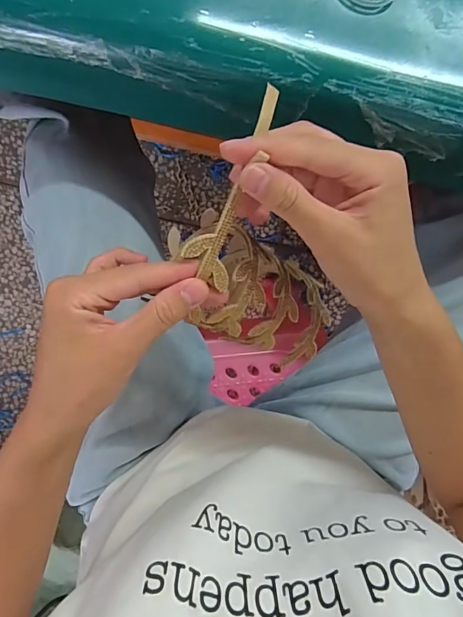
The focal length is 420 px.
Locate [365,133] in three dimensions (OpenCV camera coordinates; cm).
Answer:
(9.0, -11.8, 28.5)

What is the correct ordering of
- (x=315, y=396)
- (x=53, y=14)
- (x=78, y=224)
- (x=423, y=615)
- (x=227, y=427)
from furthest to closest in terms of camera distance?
(x=315, y=396) > (x=227, y=427) > (x=78, y=224) > (x=53, y=14) > (x=423, y=615)

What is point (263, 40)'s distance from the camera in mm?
262

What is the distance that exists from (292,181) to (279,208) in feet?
0.047

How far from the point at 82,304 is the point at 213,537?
0.158 meters

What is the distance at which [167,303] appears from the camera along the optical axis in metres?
0.223

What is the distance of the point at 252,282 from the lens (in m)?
0.255

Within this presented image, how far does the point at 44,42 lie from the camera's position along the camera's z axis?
26.3 centimetres

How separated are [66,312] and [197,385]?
0.905 ft

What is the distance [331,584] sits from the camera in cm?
22.5

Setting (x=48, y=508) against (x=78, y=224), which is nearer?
(x=48, y=508)

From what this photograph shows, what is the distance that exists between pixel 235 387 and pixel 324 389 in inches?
6.44

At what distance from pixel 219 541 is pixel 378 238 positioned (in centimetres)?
19.7

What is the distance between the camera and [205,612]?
21.1 cm

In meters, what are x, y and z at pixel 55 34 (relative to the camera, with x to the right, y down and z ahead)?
(-0.109, -0.170, 0.261)

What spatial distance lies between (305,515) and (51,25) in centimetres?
35.5

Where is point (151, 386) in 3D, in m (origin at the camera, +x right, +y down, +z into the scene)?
(-0.079, 0.077, 0.415)

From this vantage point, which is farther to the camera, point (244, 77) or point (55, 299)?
point (244, 77)

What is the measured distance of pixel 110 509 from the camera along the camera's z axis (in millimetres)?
415

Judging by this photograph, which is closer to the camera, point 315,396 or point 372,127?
point 372,127

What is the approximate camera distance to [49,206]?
362 millimetres

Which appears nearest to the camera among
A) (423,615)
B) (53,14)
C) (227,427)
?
(423,615)

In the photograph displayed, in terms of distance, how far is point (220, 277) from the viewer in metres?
0.234
